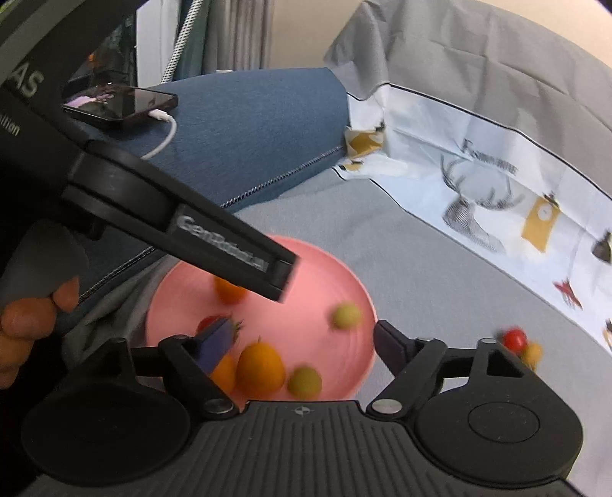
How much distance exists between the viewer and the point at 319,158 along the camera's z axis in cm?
45.9

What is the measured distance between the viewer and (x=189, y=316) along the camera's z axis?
239 mm

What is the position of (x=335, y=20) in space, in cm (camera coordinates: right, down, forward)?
(9.1, -68.9, 62.4)

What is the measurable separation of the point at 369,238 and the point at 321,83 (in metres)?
0.29

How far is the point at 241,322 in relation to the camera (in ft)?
0.81

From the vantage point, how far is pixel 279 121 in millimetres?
345

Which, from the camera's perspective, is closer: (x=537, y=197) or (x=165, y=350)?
(x=165, y=350)

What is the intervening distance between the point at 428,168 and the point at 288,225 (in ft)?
1.17

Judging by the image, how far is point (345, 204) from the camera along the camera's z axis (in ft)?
1.31

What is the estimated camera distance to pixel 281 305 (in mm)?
266

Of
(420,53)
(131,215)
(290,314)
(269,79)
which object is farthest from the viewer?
(420,53)

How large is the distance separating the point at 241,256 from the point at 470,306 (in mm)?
315

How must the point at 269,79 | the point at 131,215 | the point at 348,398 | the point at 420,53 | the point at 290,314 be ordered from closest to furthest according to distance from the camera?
1. the point at 131,215
2. the point at 348,398
3. the point at 290,314
4. the point at 269,79
5. the point at 420,53

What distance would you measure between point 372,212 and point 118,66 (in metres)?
1.73

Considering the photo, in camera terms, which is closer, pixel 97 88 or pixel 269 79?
pixel 97 88

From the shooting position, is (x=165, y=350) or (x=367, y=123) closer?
(x=165, y=350)

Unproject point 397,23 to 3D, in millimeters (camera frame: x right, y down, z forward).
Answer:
(191, -474, 417)

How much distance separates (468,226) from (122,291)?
489mm

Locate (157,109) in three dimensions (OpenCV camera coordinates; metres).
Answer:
(-0.126, -0.126, 0.200)

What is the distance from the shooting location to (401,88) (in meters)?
0.47

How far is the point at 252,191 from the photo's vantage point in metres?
0.35

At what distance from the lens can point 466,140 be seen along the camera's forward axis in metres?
0.46

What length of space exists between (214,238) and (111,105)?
0.784ft
